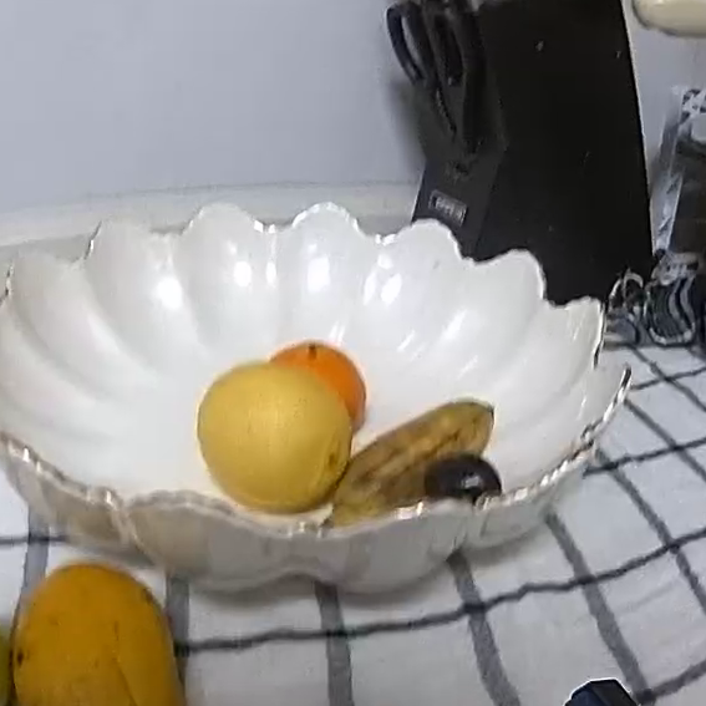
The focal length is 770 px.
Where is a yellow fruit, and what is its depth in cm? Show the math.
Position in the image: (275, 436)
Edge pixels: (196, 422), (352, 450)
Size in the image = sqrt((352 - 196)^2 + (450 - 422)^2) = 158 px
Real size ≈ 5.8 cm
Distance from the camera = focal length * real size / size in the image = 770 * 5.8 / 158 = 28.3 cm
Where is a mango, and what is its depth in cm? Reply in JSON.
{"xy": [100, 669], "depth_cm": 20.5}
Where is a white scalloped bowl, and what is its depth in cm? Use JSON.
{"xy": [128, 349], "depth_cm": 39.5}
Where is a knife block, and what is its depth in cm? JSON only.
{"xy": [552, 112], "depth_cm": 39.1}
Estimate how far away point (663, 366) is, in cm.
43.6
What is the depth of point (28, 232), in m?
0.474
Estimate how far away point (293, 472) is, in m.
0.272
